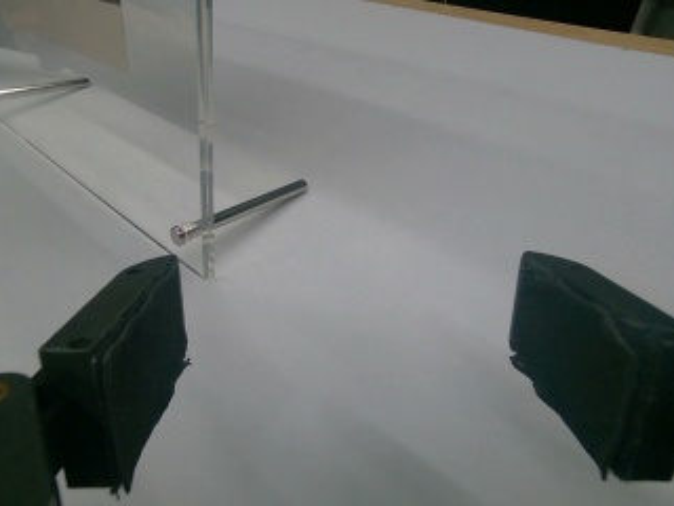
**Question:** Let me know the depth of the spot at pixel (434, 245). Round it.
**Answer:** 19 cm.

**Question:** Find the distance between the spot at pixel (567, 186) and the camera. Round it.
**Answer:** 22 cm.

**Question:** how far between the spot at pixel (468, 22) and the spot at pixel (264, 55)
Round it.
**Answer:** 18 cm.

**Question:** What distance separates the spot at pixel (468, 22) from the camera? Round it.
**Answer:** 40 cm.

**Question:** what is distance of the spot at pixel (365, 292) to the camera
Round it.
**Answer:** 17 cm.

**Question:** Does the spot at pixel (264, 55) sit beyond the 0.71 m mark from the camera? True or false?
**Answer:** False.

